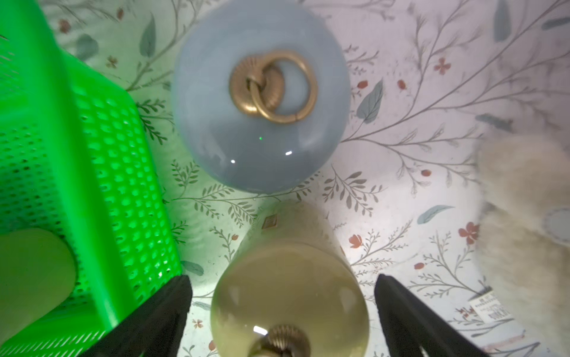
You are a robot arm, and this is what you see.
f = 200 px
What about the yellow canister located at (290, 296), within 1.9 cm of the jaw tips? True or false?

True

